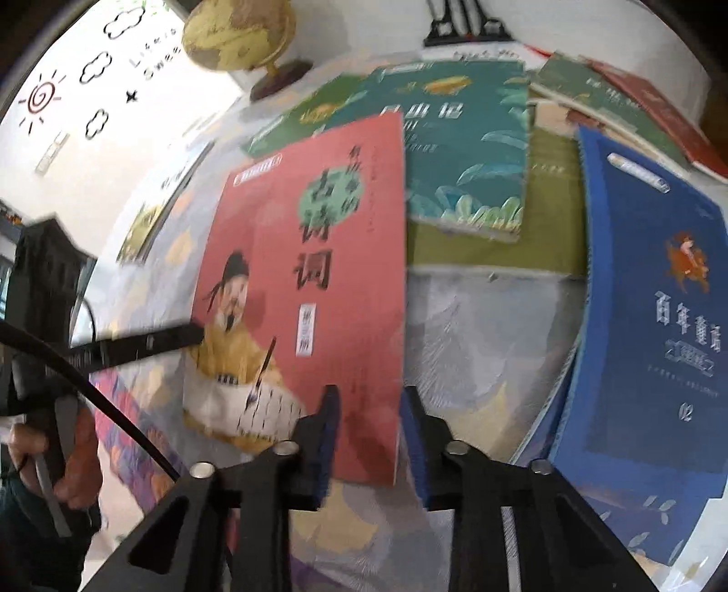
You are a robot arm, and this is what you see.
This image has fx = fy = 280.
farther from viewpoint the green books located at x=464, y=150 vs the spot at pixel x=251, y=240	the spot at pixel x=251, y=240
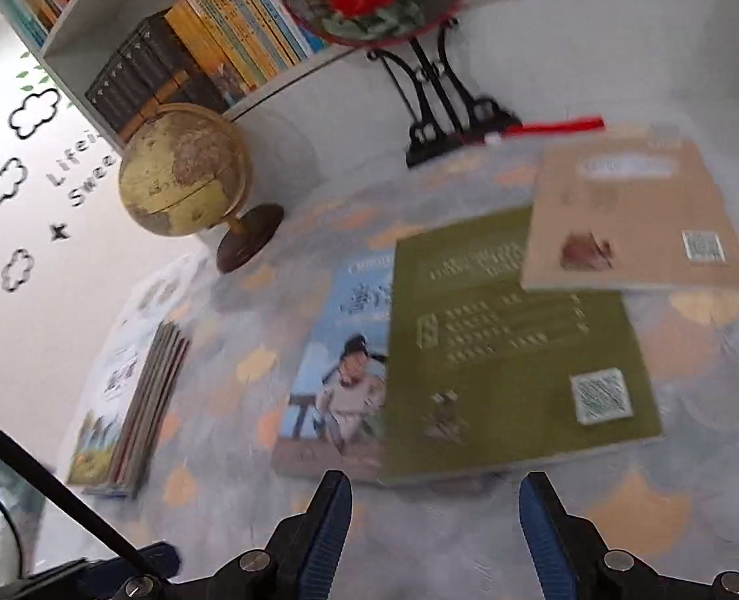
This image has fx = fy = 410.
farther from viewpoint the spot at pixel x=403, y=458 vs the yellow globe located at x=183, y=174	the yellow globe located at x=183, y=174
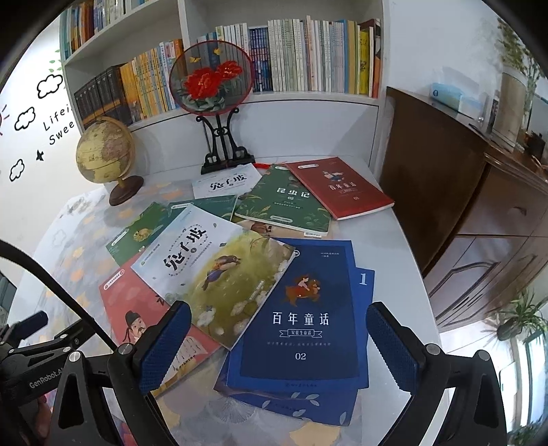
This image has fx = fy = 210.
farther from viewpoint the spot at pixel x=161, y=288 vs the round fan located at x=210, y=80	the round fan located at x=210, y=80
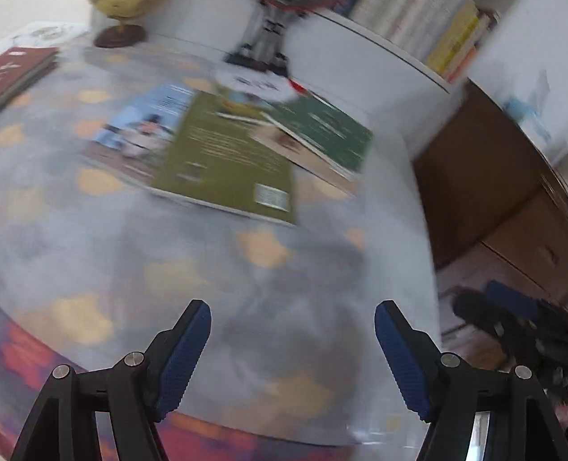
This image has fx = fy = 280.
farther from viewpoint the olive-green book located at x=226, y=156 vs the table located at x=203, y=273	the olive-green book
